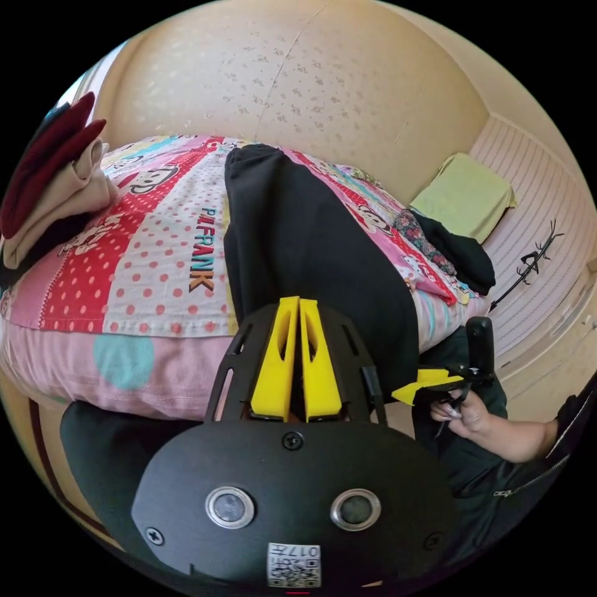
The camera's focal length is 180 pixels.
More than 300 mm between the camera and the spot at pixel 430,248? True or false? True.
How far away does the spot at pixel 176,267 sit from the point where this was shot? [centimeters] Roughly 14.9 cm.
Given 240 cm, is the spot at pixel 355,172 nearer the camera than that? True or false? True.
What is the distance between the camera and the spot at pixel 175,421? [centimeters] Roughly 13.1 cm.
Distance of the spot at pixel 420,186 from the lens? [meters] Roughly 1.773 m.
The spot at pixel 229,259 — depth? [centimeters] Roughly 17.6 cm.
